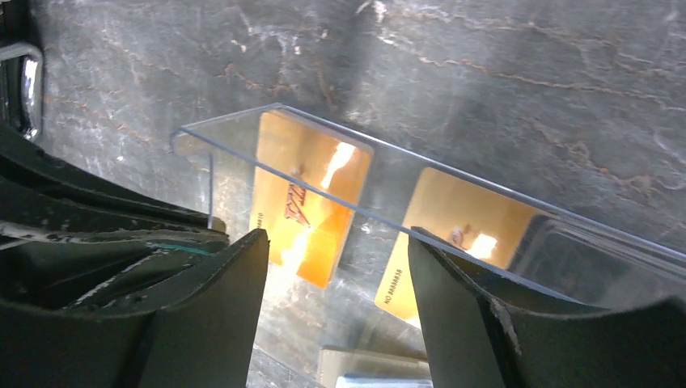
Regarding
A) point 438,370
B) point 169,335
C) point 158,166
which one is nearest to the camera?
point 169,335

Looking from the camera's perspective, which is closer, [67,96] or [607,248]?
[607,248]

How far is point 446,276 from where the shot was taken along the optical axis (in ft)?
0.31

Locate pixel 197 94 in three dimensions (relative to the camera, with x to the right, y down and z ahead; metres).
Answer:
(-0.082, -0.058, 0.199)

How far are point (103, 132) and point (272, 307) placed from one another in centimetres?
17.9

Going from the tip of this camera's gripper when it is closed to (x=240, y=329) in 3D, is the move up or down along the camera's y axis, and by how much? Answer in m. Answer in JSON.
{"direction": "down", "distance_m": 0.024}

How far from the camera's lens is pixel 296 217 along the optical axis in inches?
7.27

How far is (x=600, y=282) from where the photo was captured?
0.476 ft

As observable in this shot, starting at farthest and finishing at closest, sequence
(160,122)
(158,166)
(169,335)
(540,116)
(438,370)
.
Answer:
(158,166), (160,122), (540,116), (438,370), (169,335)

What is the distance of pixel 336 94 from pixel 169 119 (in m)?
0.12

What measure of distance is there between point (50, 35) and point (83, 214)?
0.635ft

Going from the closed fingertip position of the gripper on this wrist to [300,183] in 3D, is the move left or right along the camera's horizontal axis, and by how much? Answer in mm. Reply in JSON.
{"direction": "left", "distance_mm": 19}

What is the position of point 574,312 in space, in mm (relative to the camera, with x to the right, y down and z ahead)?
(41, 21, 61)

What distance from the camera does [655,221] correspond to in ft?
0.42

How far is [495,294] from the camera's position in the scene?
0.256 ft

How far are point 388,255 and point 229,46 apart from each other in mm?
136

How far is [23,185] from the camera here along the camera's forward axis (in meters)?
0.11

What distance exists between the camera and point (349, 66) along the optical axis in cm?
15.4

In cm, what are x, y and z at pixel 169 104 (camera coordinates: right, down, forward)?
(-10.5, -5.6, 21.3)

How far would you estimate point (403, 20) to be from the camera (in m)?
0.14

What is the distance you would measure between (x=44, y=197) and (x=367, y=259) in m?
0.14

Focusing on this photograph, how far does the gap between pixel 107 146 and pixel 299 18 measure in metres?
0.20

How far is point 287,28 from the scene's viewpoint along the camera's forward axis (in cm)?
15.9

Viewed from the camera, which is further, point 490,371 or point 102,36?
point 102,36

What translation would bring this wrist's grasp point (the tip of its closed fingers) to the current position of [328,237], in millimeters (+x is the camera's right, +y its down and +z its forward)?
(-5, 5, 33)

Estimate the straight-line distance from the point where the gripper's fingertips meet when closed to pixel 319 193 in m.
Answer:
0.03
